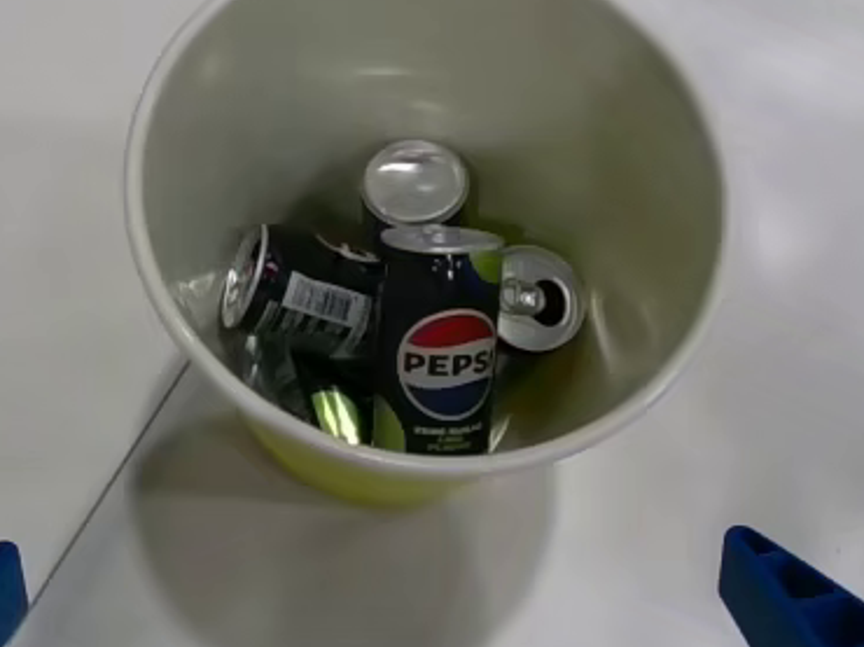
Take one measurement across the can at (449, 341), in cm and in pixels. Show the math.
True size ≈ 4.8 cm
Edges: (379, 337), (495, 344)
Size in the image = √((495 − 379)² + (344 − 337)²) = 116 px
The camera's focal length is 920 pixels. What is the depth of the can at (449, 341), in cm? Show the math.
Distance from the camera = focal length × true size ÷ size in the image = 920 × 4.8 ÷ 116 = 38.1 cm
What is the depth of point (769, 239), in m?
0.57
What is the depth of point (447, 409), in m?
0.37
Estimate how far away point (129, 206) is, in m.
0.30
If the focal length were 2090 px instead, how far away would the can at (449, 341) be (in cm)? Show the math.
Distance from the camera = focal length × true size ÷ size in the image = 2090 × 4.8 ÷ 116 = 86.5 cm
